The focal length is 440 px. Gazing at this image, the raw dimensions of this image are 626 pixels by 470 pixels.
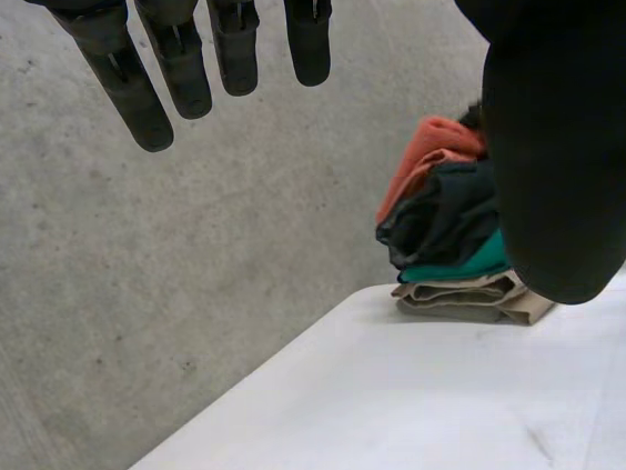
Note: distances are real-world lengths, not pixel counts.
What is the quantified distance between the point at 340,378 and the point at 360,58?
88.6 centimetres

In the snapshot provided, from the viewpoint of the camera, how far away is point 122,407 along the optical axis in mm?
619

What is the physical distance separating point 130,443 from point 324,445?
0.315 metres

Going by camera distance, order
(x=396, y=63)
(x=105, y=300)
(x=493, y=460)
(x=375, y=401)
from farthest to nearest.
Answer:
1. (x=396, y=63)
2. (x=105, y=300)
3. (x=375, y=401)
4. (x=493, y=460)

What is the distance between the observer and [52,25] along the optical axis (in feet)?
2.102

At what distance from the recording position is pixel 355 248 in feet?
3.363

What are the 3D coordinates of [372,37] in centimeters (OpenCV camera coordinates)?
(16.9, -56.4, 123.4)

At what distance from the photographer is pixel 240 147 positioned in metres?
0.844

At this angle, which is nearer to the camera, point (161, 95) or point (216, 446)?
point (216, 446)

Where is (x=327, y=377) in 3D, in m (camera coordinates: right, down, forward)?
(0.022, 0.206, 0.630)

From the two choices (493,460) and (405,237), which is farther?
(405,237)

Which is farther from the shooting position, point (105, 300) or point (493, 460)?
point (105, 300)

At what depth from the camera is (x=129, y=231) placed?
2.187 ft

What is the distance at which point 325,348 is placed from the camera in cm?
73.8

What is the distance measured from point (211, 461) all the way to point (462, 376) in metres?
0.321

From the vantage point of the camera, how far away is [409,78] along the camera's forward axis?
4.373ft

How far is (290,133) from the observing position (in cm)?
94.1

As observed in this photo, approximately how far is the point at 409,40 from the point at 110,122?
1.034m

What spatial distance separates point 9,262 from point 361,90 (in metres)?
0.891

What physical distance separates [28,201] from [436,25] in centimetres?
144.3

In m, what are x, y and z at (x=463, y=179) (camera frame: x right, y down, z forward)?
(0.195, -0.072, 0.561)

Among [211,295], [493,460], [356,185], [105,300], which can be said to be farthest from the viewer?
[356,185]

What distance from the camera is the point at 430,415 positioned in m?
0.452
